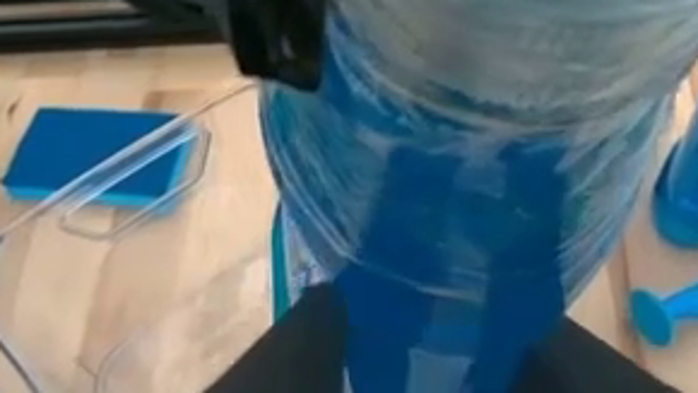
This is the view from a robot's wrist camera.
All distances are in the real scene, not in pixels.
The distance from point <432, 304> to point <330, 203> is 1.6cm.
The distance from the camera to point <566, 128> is 6.2cm.
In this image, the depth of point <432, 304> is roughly 8.4cm.
